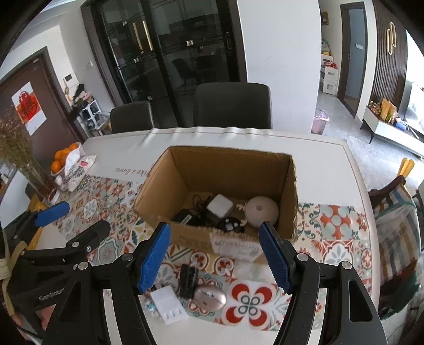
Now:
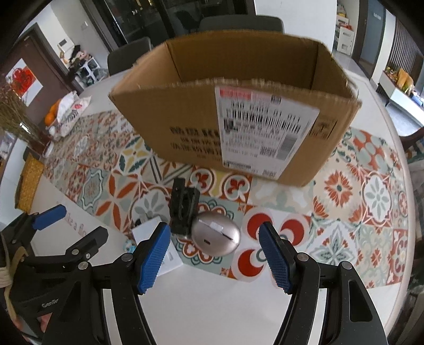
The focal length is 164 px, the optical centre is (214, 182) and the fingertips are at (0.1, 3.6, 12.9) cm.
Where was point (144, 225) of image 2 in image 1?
[159, 290]
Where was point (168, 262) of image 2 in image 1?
[177, 315]
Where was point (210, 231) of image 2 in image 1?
[206, 296]
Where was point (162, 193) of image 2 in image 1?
[170, 268]
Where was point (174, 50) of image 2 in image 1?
[176, 155]
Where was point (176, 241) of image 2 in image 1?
[183, 301]
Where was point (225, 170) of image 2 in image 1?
[216, 254]
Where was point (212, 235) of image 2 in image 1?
[208, 299]
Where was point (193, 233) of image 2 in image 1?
[194, 298]
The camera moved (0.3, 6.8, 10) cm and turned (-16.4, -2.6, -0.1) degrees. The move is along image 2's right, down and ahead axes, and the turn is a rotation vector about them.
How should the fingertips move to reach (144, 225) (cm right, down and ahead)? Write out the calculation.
Same point in image 1: (159, 290)
Lens distortion: too large to triangulate
Depth ≈ 20.7 cm
Right of the camera ≈ -9.7 cm
Down from the camera ≈ 5.9 cm
From the fingertips = (right, down, depth) - fingertips = (-9.7, 5.9, 20.7) - (0.1, 3.6, 12.9) = (-9.8, 2.3, 7.8) cm
Between the fingers? no
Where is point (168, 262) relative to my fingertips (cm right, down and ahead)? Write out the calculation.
Same point in image 1: (177, 315)
Lens distortion: too large to triangulate
Depth ≈ 18.3 cm
Right of the camera ≈ -5.8 cm
Down from the camera ≈ 10.1 cm
From the fingertips = (right, down, depth) - fingertips = (-5.8, 10.1, 18.3) - (0.1, 3.6, 12.9) = (-5.9, 6.5, 5.4) cm
Between the fingers? no
